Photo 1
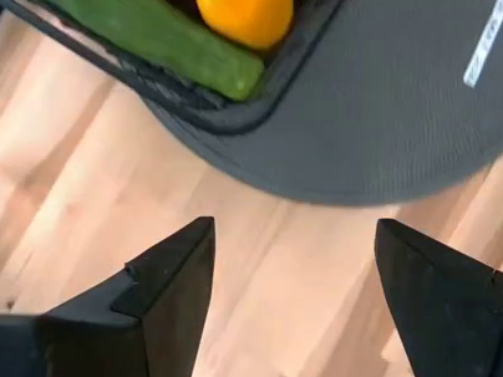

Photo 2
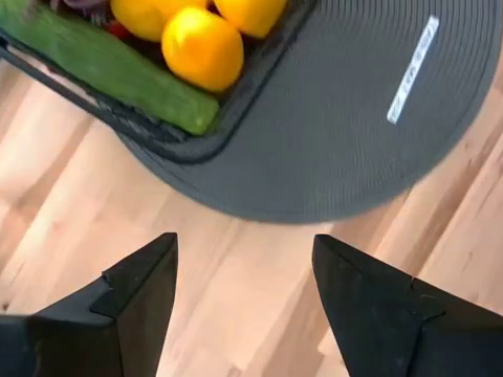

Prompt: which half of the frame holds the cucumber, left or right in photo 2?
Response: Left.

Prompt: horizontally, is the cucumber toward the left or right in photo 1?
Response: Left.

